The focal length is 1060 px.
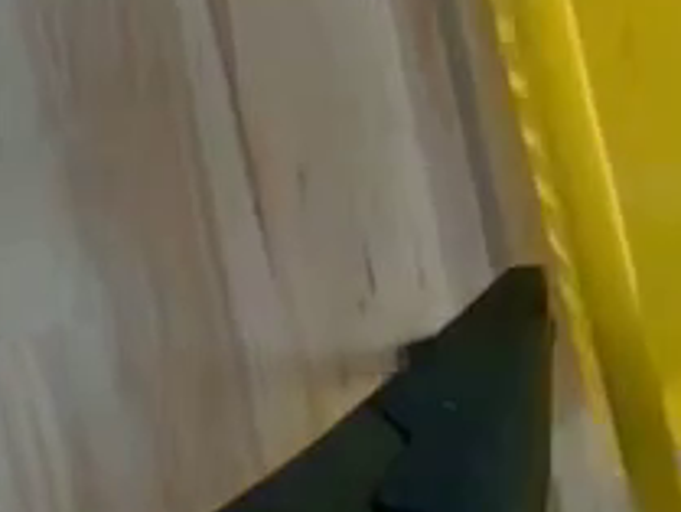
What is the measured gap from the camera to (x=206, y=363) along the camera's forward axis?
296mm

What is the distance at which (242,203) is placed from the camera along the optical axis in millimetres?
289

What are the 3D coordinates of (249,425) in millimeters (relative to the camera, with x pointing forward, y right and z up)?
(301, -22, -44)

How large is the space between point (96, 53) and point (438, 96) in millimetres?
88

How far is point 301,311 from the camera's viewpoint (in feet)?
0.973

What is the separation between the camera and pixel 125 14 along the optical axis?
0.903 ft

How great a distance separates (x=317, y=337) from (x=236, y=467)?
0.132 ft

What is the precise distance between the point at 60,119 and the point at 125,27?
27mm

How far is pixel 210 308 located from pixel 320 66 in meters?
0.069

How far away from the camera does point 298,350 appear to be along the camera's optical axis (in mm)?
299

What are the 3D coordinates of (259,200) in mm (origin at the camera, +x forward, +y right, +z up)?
(289, -20, 15)

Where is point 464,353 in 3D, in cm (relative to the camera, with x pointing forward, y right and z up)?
(8.4, 1.0, -0.8)

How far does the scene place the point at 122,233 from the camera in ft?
0.938

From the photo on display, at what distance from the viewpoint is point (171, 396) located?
0.971 ft

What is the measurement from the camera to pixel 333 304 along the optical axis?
29.8 cm

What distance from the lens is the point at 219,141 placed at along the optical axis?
285 mm

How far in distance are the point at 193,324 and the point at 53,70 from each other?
0.240 feet

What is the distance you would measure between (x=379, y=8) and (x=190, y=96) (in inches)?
2.12
